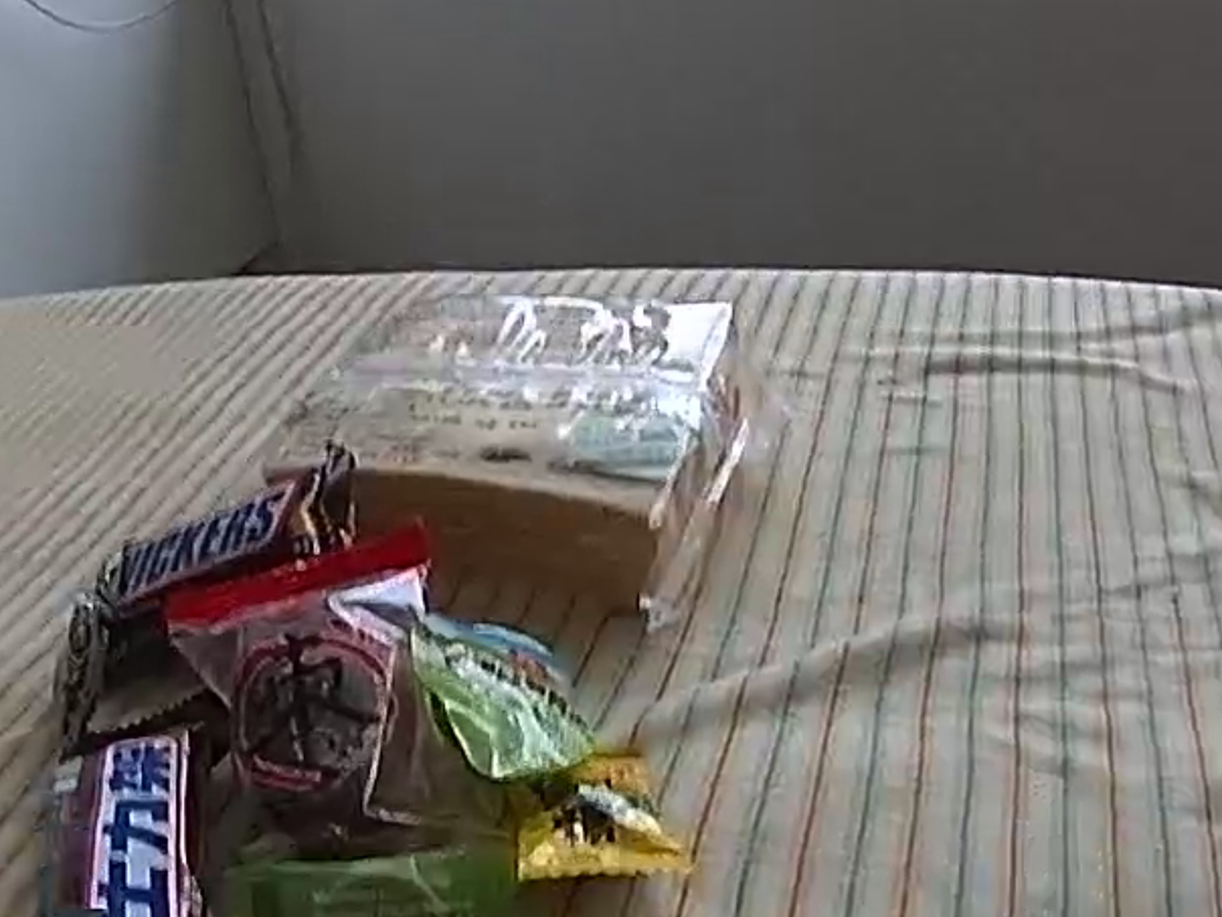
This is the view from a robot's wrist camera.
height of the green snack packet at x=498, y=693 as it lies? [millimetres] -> 26 millimetres
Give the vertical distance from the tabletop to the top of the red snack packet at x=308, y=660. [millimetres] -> 31 millimetres
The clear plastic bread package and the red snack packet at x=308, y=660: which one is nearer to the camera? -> the red snack packet
